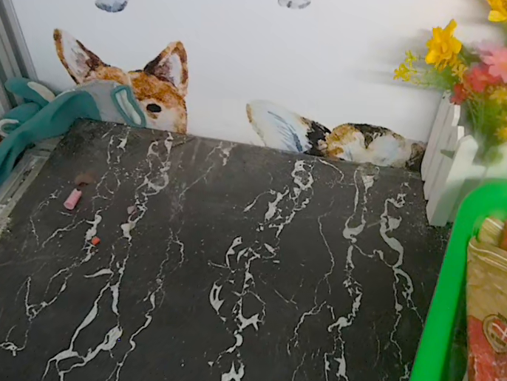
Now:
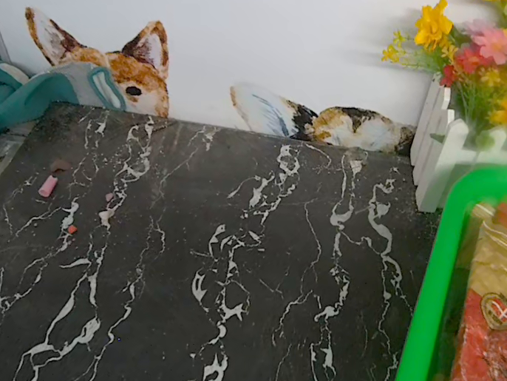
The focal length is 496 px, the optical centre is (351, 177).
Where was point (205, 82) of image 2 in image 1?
[222, 100]
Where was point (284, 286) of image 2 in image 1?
[298, 297]
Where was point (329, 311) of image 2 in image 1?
[343, 321]
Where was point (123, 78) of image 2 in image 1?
[144, 95]
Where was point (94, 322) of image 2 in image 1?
[117, 330]
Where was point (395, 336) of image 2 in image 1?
[406, 346]
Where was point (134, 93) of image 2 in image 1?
[154, 110]
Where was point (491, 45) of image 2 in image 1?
[500, 64]
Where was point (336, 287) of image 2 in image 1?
[349, 298]
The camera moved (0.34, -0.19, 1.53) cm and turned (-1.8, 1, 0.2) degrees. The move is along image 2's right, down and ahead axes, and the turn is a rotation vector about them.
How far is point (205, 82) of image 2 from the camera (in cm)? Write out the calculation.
Match in image 1: (222, 100)
Lens distortion: small, but non-square pixels can throw off triangulation
Estimated depth ≈ 56.6 cm
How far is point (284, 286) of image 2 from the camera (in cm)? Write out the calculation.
Match in image 1: (298, 297)
Lens distortion: small, but non-square pixels can throw off triangulation
Estimated depth ≈ 44.9 cm
